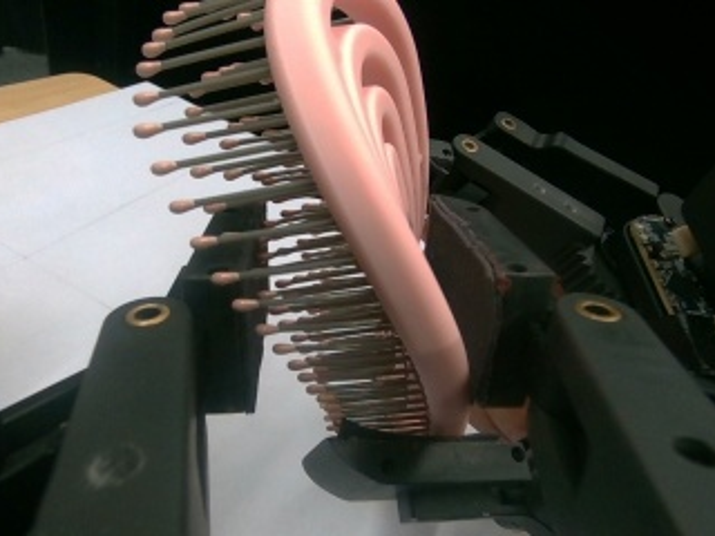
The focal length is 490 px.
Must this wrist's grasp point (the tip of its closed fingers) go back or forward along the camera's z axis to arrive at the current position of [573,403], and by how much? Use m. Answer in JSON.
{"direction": "back", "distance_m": 0.044}

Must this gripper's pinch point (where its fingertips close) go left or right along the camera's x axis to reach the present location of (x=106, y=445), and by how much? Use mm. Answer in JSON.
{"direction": "left", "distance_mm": 23}

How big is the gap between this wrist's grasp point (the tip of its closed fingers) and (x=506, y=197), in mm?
60

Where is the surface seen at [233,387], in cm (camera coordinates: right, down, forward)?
(-2.1, 2.1, 8.2)

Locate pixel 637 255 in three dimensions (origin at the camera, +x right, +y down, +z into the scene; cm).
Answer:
(7.5, -0.3, 13.6)

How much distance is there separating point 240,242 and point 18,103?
0.505 meters

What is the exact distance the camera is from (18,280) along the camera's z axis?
0.906 ft

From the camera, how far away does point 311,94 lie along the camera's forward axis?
0.216ft

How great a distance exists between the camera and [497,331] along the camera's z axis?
0.078 m

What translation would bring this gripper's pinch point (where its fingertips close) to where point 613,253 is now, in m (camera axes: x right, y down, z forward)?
(0.076, 0.000, 0.035)

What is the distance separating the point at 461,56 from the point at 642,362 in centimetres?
100.4

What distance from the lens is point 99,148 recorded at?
40.6 centimetres

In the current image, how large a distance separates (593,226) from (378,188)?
96 mm

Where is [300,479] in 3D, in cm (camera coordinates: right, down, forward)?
(-2.9, 10.5, 24.0)

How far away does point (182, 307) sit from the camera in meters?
0.074

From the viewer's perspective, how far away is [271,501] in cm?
22.7

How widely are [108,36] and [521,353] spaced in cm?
145.6

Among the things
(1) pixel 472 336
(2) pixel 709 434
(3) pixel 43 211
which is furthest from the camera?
(3) pixel 43 211

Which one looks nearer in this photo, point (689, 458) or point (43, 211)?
point (689, 458)

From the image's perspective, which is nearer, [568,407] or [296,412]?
[568,407]

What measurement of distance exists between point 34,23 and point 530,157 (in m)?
2.483

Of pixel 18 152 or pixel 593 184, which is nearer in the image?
pixel 593 184

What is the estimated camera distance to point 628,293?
0.137 meters

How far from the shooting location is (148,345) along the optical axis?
0.065 meters

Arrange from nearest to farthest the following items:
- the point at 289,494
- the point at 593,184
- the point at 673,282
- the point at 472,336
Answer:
the point at 472,336, the point at 673,282, the point at 593,184, the point at 289,494

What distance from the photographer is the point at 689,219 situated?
0.460ft
